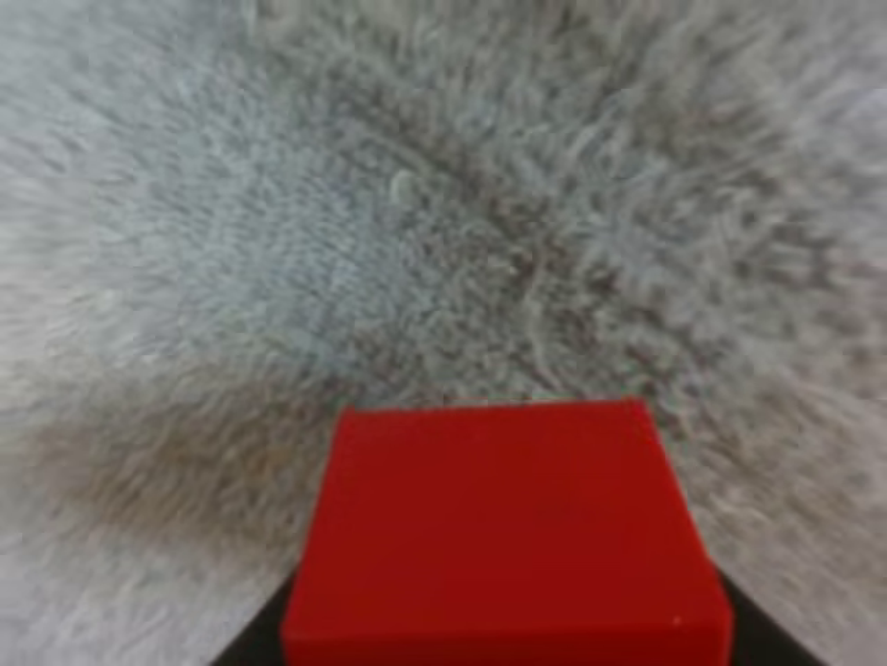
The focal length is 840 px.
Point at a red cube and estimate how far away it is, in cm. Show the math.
Position in the image: (485, 534)
Edges: (311, 533), (696, 533)
Apparent size = 696 - 311 = 385 px
Actual size ≈ 4.3 cm
Depth = focal length · actual size / apparent size = 840 · 4.3 / 385 = 9.4 cm
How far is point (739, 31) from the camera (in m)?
0.103
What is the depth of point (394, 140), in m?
0.111
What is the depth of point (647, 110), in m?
0.107
